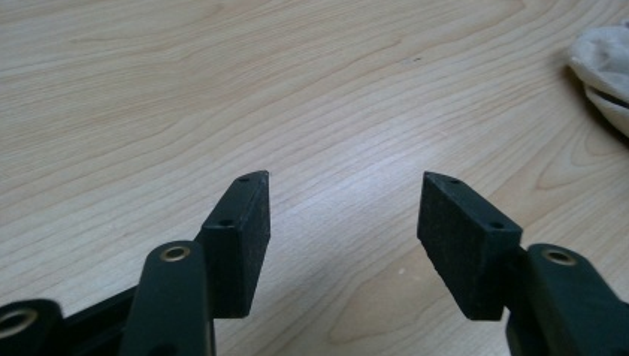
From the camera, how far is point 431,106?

approximately 193 mm

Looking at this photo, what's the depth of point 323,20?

approximately 235 mm

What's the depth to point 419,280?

approximately 136 mm

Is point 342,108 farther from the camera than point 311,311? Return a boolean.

true

